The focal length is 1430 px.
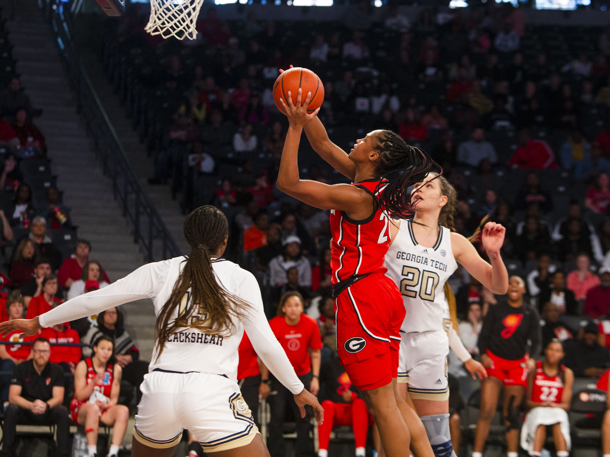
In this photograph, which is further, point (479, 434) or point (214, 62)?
point (214, 62)

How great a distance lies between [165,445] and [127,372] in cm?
884

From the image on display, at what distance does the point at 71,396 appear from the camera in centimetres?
1424

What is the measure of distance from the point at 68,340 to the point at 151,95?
1285 centimetres

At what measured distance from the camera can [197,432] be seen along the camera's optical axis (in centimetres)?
595

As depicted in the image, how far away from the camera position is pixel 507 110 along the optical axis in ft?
90.7

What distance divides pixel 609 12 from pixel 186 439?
24837 mm

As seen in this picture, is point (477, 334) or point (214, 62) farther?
point (214, 62)

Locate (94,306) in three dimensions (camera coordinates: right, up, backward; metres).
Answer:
(-0.91, -0.34, -6.21)

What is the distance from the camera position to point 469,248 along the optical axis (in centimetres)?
878

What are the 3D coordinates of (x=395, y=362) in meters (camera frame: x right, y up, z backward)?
(0.47, -0.70, -7.52)

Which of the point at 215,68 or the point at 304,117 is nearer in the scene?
the point at 304,117

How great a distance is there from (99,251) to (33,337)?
5630 millimetres

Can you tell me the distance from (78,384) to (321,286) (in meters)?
4.71

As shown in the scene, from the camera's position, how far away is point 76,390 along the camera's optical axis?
44.2 feet

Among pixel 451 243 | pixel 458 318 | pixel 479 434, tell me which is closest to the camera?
pixel 451 243

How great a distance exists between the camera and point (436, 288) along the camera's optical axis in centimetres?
847

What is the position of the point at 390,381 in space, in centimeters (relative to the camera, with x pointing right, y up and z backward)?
(43, -77, -724)

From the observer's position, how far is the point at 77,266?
57.1 feet

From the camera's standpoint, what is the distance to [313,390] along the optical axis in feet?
45.8

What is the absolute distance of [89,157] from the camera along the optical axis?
2518 cm

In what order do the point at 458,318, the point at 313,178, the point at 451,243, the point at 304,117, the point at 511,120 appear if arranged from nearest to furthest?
the point at 304,117, the point at 451,243, the point at 458,318, the point at 313,178, the point at 511,120

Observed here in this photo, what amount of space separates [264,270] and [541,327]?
4764 millimetres
